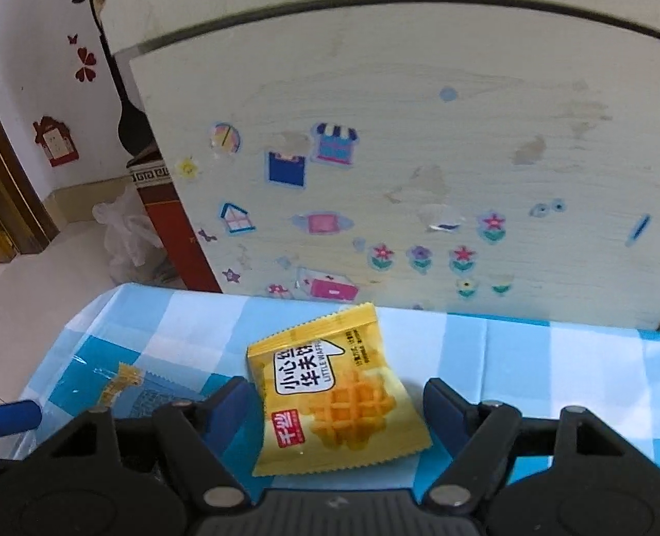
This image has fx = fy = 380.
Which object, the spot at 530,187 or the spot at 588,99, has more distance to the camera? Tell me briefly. That would be the spot at 530,187.
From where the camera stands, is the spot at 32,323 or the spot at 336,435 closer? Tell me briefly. Closer: the spot at 336,435
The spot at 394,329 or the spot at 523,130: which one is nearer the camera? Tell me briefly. The spot at 523,130 is closest.
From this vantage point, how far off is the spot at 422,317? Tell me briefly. Roughly 19.0 cm.
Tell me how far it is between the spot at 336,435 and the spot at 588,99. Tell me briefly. Straight line: 15.6 cm.
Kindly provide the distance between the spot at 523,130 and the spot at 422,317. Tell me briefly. 10.6 cm
